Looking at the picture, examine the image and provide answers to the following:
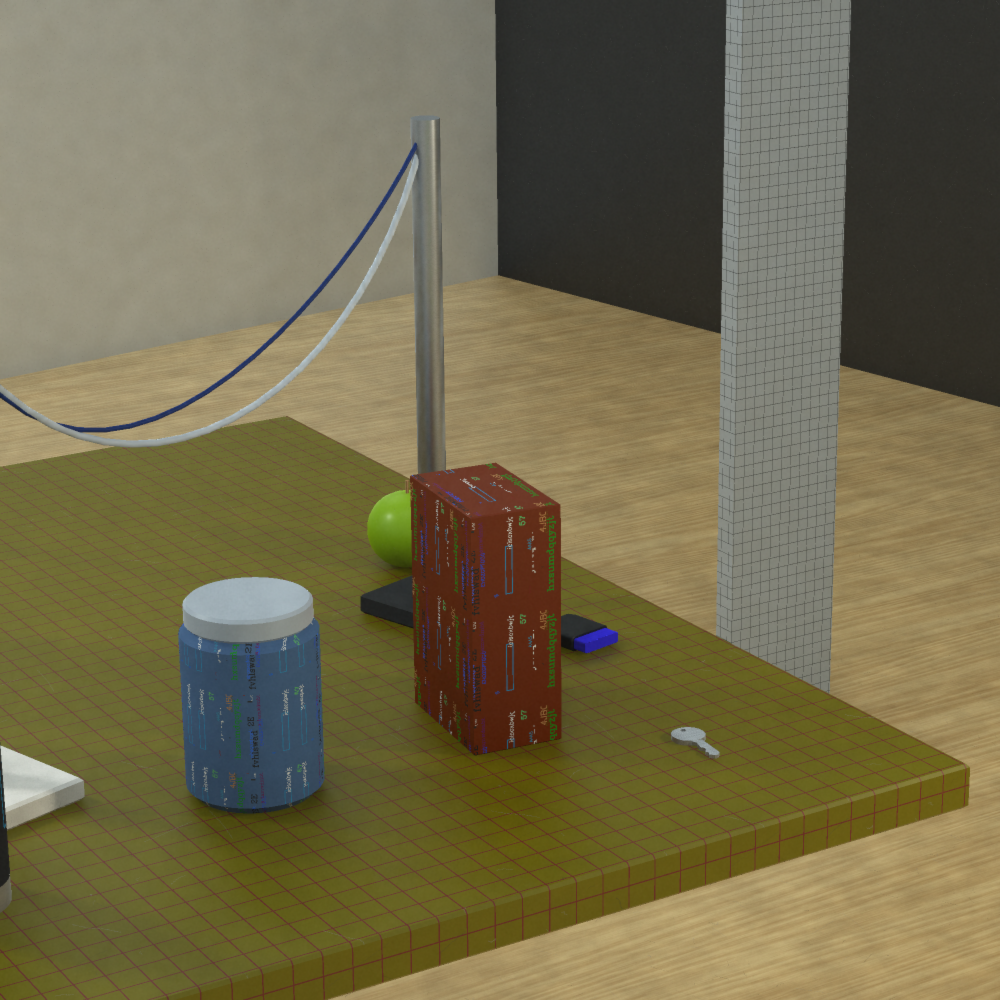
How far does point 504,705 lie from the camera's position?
1670 millimetres

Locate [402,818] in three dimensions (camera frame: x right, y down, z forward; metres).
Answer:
(-0.058, 0.191, 1.586)

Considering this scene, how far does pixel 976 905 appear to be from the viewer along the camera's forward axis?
2884mm

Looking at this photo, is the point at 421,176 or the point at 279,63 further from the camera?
the point at 279,63

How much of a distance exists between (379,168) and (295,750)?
3927 millimetres

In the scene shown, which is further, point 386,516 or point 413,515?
point 386,516

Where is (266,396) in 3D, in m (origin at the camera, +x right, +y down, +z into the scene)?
(-0.153, -0.068, 1.739)

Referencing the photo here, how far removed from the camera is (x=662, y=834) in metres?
1.561

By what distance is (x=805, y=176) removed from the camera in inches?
125.77

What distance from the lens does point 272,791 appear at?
1586mm

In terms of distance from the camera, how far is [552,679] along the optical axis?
168.0 cm

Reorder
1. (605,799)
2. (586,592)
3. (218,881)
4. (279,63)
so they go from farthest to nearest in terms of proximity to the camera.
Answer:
(279,63) → (586,592) → (605,799) → (218,881)

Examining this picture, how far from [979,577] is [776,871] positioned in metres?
1.031

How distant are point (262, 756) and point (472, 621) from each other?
0.161 meters

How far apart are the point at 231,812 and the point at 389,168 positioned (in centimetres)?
394.2

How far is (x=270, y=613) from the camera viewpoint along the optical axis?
61.61 inches

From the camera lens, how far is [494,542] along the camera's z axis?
5.360 ft
